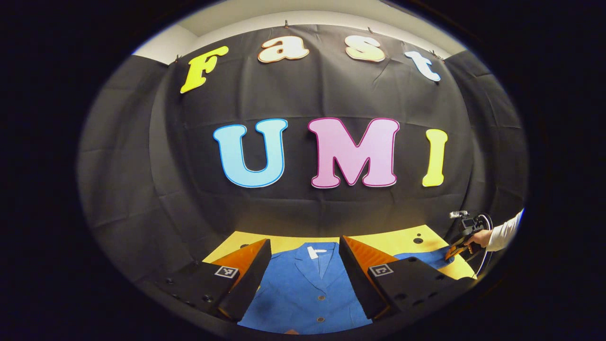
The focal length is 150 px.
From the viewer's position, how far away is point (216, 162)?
574 millimetres

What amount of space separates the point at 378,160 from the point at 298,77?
0.475 meters

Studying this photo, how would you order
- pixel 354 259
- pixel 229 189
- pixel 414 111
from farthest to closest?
pixel 229 189
pixel 414 111
pixel 354 259

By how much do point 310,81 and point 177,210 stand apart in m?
0.912

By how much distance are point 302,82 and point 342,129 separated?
255 mm

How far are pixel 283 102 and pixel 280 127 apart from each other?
0.375ft

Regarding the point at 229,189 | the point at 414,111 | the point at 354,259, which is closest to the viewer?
the point at 354,259

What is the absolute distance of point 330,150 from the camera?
0.540 m

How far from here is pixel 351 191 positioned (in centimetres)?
59.8

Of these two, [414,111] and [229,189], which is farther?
[229,189]

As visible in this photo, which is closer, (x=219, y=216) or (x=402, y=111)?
(x=402, y=111)

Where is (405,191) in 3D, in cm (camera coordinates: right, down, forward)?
(45.3, 8.5, 54.9)

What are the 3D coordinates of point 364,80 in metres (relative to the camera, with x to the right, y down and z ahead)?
(0.238, -0.410, 0.438)

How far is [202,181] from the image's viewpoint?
1.971 ft

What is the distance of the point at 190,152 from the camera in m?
0.552

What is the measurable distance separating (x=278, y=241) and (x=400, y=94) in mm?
901

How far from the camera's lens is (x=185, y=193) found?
601 mm

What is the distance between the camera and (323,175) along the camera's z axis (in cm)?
57.4

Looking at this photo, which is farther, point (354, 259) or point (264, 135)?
point (264, 135)

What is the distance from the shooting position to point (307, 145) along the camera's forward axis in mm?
551

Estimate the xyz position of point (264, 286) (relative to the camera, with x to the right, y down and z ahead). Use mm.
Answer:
(-115, 384, 324)

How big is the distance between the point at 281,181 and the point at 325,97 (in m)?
0.405

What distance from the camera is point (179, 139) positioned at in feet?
1.722
